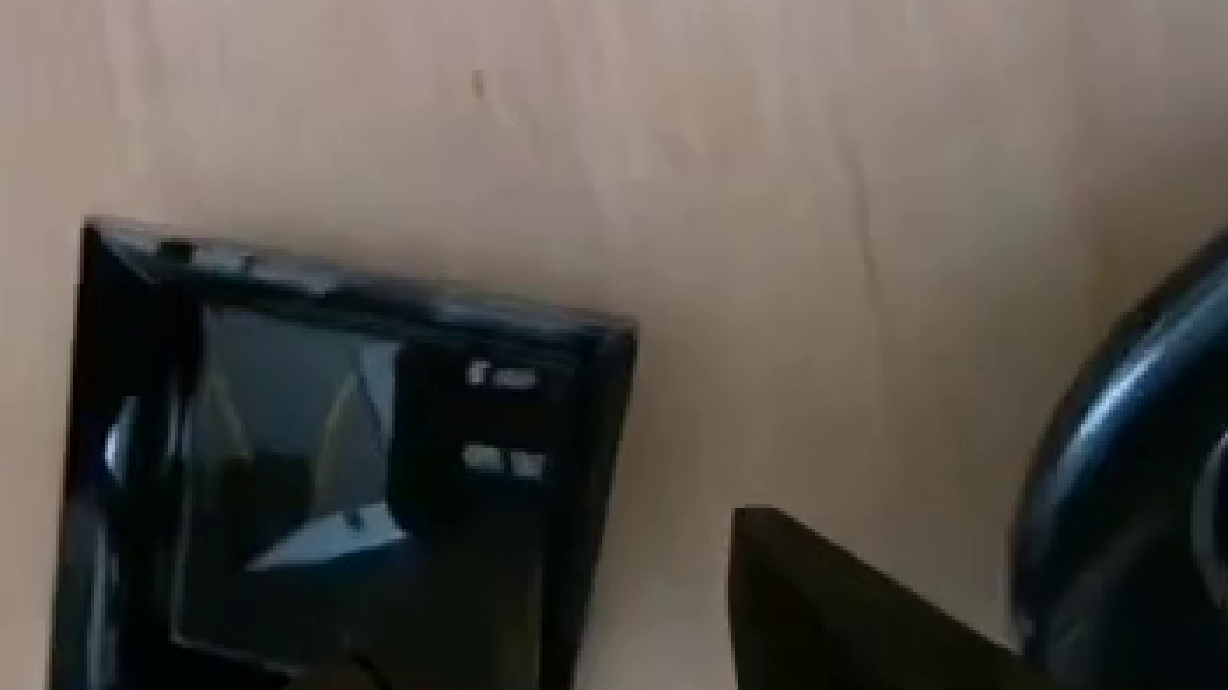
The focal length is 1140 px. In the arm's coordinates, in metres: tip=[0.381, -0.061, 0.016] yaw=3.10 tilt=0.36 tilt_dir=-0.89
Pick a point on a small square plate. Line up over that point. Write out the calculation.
Small square plate: pixel (327, 513)
Where the gripper would land: (636, 519)
Gap right in the picture: about -0.036 m
Gap up in the picture: about 0.000 m
Picture right, in the arm's axes = (cos(yaw), sin(yaw)) = (cos(3.10), sin(3.10)) = (-0.999, 0.042)
Picture up, in the arm's axes = (-sin(yaw), cos(yaw)) = (-0.042, -0.999)
Move = gap right * picture right + gap up * picture up = -0.036 * (-0.999, 0.042) + 0.000 * (-0.042, -0.999) = (0.036, -0.002) m
New position = tip + move = (0.381, -0.061) + (0.036, -0.002) = (0.417, -0.063) m
Distance to move = sqrt(0.036^2 + (-0.002)^2) = 0.036 m
Lined up to begin with (within 0.02 m)? 0.036 >= 0.02, so no
